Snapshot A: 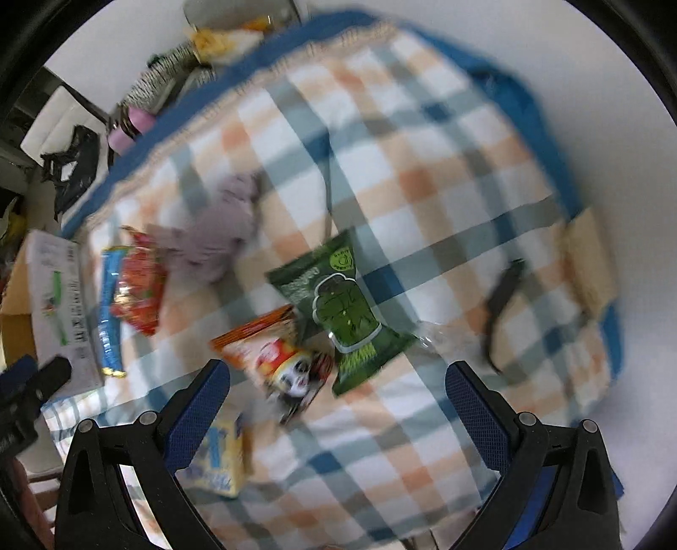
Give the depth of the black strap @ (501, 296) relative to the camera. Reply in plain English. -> 26.7 centimeters or so.
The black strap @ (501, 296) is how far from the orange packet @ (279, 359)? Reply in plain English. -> 25.9 centimeters or so.
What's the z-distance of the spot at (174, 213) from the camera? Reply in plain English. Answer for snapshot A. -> I'd estimate 29.2 centimeters.
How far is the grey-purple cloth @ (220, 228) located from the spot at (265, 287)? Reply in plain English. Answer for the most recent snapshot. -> Looks like 8.9 centimeters.
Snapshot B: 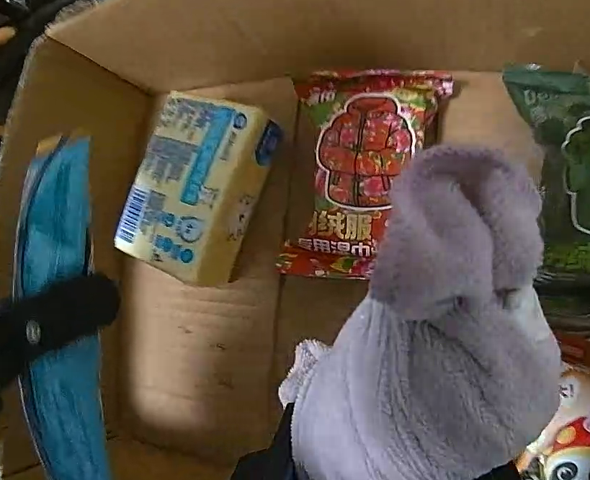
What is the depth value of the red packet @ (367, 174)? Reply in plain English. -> Roughly 21.2 centimeters from the viewpoint.
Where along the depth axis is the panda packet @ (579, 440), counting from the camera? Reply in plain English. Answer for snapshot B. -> The panda packet @ (579, 440) sits about 13.6 centimeters away.
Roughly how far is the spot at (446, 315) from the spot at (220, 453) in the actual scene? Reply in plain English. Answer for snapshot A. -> I'd say 30.0 centimeters.
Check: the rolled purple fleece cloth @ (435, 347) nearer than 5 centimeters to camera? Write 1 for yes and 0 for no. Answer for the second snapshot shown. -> 0
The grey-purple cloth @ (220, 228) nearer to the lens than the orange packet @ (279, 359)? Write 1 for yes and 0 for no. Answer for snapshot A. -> 0
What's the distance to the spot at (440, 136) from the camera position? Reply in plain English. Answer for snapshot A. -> Roughly 26.1 centimeters from the viewpoint.
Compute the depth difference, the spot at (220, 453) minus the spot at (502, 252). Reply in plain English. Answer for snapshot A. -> Roughly -3.7 centimeters.
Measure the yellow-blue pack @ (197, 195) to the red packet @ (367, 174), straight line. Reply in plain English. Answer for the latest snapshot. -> 8.4 centimeters
